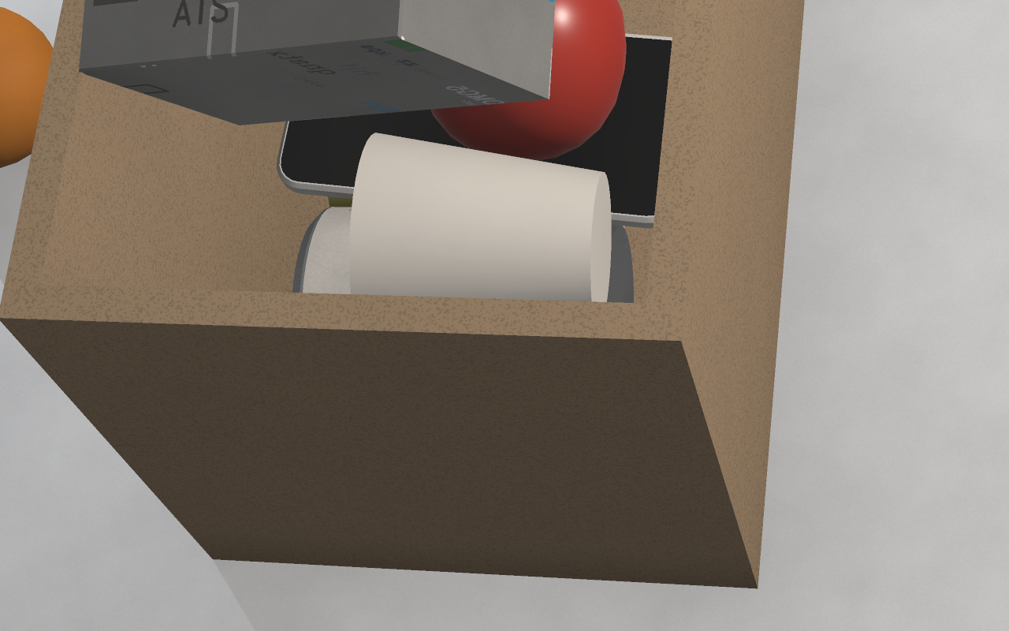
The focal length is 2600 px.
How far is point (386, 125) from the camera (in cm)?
92.0
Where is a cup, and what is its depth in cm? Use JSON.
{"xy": [476, 225], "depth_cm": 82.7}
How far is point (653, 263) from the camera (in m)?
0.722
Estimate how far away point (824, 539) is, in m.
0.912
